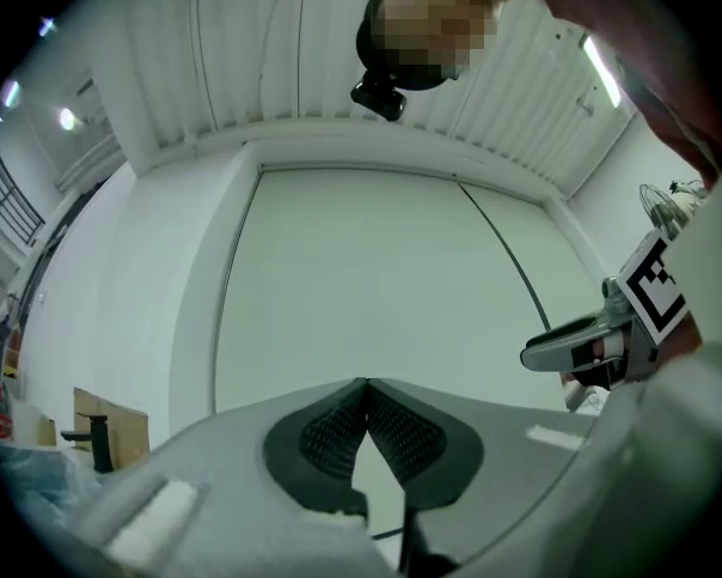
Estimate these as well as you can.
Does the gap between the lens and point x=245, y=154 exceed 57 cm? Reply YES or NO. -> YES.
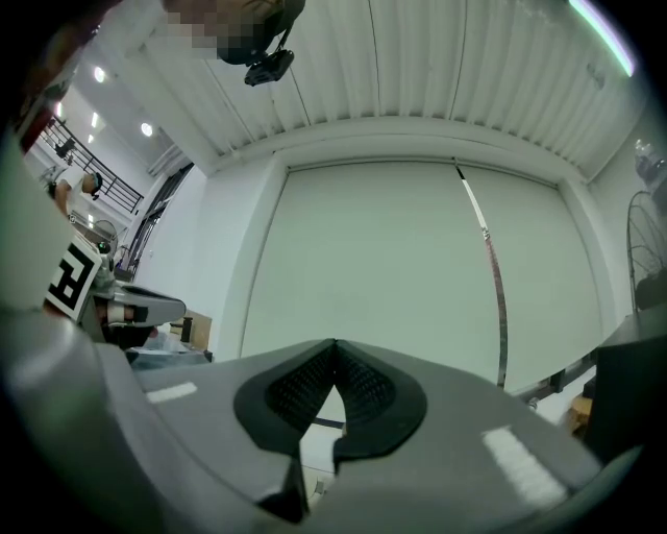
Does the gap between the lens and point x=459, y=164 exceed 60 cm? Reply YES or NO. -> YES.
